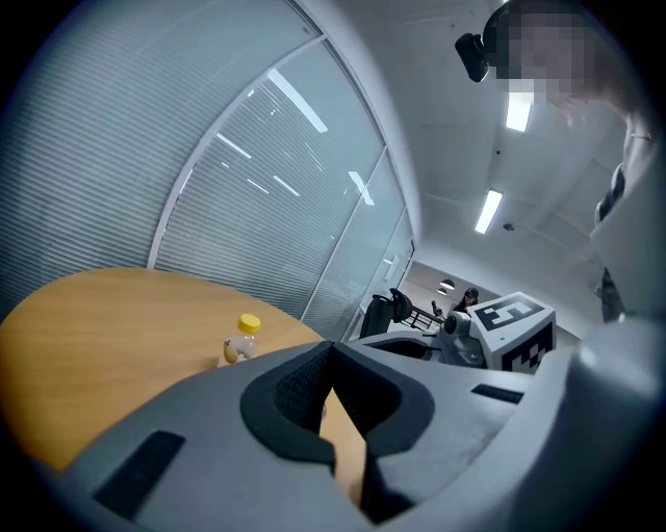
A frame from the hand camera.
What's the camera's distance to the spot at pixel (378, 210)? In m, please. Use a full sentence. The spot at pixel (378, 210) lies at roughly 1.68 m from the camera.
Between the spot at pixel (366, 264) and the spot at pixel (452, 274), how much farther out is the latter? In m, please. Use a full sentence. Relative to the spot at pixel (366, 264), the spot at pixel (452, 274) is further back by 1.50 m.
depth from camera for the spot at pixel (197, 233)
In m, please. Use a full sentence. The range from the camera to the spot at pixel (197, 233) is 0.58 m.
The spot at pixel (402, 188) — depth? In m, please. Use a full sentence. The spot at pixel (402, 188) appears at a camera distance of 1.91 m.
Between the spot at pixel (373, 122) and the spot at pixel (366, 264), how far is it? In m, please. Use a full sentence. The spot at pixel (366, 264) and the spot at pixel (373, 122) are 1.54 m apart.
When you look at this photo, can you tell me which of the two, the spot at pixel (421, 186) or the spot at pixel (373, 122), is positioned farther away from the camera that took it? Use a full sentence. Depth comparison of the spot at pixel (421, 186) and the spot at pixel (373, 122): the farther is the spot at pixel (421, 186).
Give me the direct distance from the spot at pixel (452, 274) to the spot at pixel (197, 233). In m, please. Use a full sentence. As the crow flies, the spot at pixel (452, 274) to the spot at pixel (197, 233) is 4.66 m.
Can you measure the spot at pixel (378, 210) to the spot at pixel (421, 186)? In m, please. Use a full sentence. From the spot at pixel (378, 210) to the spot at pixel (421, 186) it is 1.68 m.
